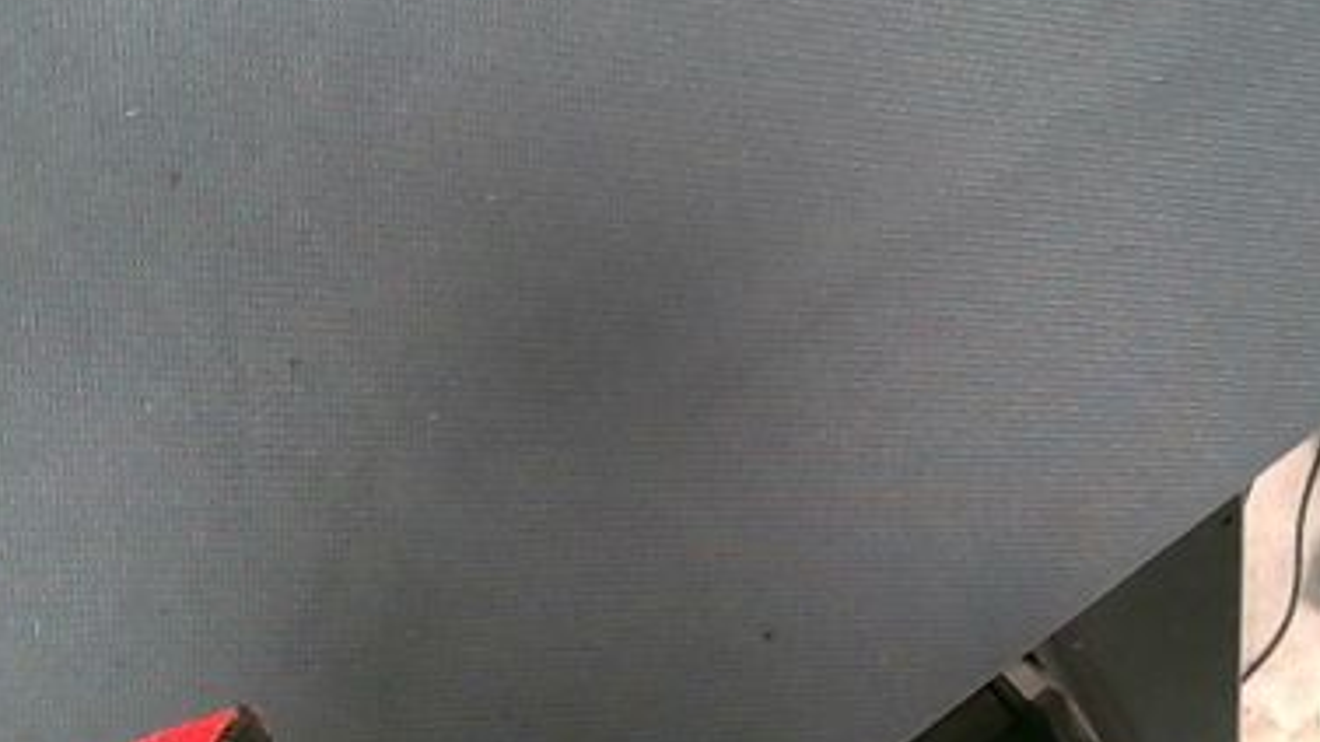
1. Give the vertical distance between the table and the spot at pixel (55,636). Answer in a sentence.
It's 0.0 centimeters up.
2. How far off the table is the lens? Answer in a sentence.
It's 16.1 centimeters up.
